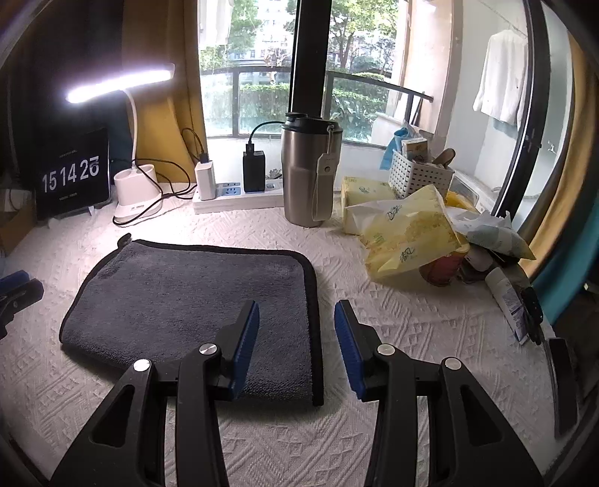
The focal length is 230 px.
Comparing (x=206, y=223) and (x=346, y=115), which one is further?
(x=346, y=115)

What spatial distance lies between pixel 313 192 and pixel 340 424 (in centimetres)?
28.2

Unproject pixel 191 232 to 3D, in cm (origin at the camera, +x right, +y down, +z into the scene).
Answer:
(-16.3, -1.9, 33.5)

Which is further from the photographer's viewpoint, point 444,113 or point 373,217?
point 444,113

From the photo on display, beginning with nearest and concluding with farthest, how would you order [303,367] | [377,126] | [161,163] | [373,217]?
[303,367] → [373,217] → [161,163] → [377,126]

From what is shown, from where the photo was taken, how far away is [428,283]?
27.3cm

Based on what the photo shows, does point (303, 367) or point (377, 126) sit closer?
point (303, 367)

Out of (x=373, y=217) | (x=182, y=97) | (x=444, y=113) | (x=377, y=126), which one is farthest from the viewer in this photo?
(x=377, y=126)

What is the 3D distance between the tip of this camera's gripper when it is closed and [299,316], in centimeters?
9.1

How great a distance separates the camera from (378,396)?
65 mm

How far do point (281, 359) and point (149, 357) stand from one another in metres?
0.117

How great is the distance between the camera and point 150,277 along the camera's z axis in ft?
0.786

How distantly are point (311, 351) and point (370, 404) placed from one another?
0.073 metres

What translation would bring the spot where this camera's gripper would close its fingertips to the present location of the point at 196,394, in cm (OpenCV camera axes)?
(-3.1, 0.8, -7.5)

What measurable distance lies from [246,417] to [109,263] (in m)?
0.263

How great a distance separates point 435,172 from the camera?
1.081 feet

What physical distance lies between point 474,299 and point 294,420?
27.6 centimetres

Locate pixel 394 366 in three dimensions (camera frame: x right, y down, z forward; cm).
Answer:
(3.4, 4.2, 6.7)

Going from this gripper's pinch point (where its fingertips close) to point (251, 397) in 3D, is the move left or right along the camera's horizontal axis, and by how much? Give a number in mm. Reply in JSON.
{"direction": "left", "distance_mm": 35}

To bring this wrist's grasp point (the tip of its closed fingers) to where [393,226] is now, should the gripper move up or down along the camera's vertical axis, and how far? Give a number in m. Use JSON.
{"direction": "up", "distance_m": 0.057}

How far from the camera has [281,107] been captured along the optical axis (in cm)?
174.5

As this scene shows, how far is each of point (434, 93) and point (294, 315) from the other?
7.606 ft

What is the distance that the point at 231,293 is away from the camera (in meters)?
0.236

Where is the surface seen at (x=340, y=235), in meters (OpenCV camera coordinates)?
(0.068, -0.014, 0.350)

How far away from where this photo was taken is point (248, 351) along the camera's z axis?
0.087 metres

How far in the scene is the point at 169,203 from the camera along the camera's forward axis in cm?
40.1

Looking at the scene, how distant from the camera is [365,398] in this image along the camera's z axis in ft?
0.214
